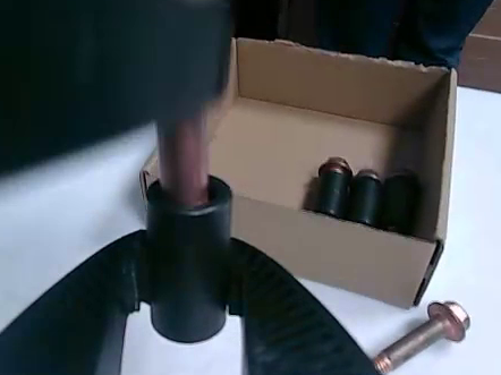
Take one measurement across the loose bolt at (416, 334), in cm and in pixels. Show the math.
Actual size ≈ 4.3 cm
Edge pixels: (382, 350), (467, 312)
Size in pixels = √((467 - 382)² + (350 - 312)²) = 93 px
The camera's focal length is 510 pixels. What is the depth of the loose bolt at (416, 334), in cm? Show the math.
Depth = focal length × actual size / size in pixels = 510 × 4.3 / 93 = 23.6 cm
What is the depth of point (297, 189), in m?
0.325
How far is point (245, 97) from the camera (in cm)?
40.1
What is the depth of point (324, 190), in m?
0.303
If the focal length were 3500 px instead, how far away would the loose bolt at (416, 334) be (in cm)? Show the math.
Depth = focal length × actual size / size in pixels = 3500 × 4.3 / 93 = 161.8 cm
